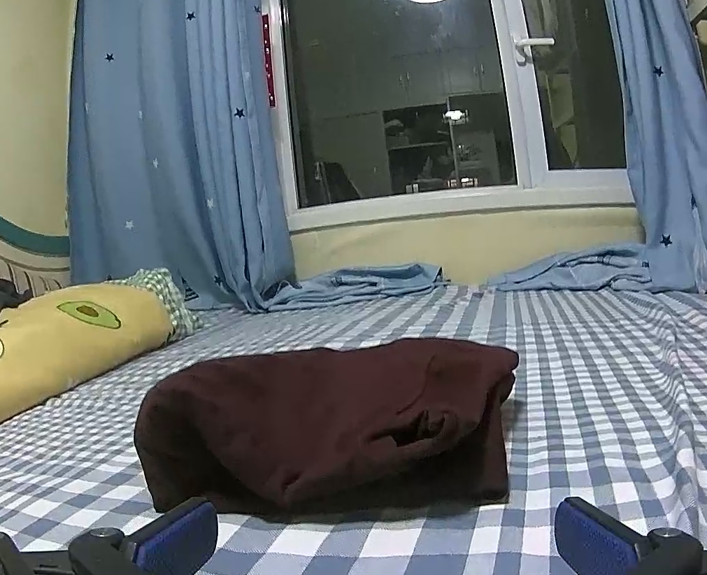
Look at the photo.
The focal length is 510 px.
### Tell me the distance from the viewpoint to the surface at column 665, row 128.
Estimated at 47.1 inches.

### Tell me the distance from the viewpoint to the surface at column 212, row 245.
Estimated at 68.4 inches.

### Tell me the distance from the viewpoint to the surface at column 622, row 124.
Estimated at 59.4 inches.

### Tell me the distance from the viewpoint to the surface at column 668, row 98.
Estimated at 46.7 inches.

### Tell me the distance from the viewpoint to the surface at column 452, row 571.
Estimated at 9.4 inches.

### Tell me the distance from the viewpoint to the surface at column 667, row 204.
Estimated at 47.2 inches.

